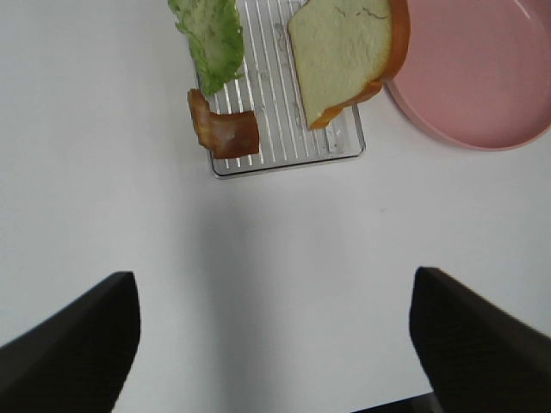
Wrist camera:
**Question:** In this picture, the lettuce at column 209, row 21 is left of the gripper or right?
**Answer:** left

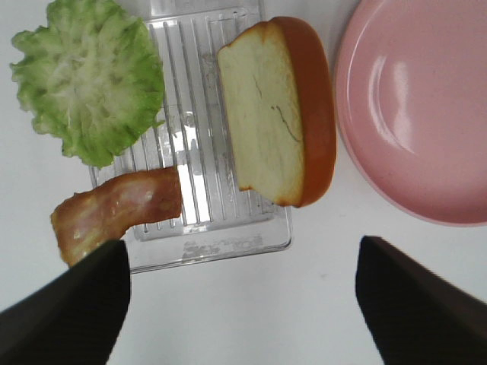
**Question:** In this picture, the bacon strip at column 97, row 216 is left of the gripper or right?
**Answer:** left

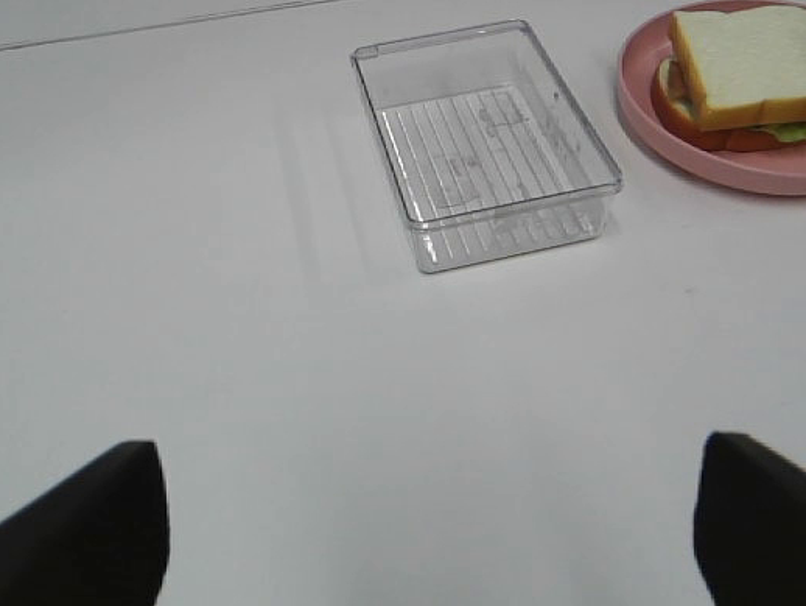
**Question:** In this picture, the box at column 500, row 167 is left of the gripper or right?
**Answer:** right

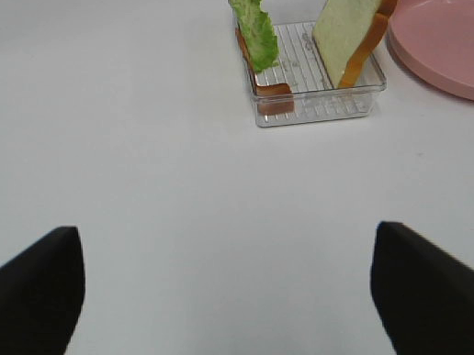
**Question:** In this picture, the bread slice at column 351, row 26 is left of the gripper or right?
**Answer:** right

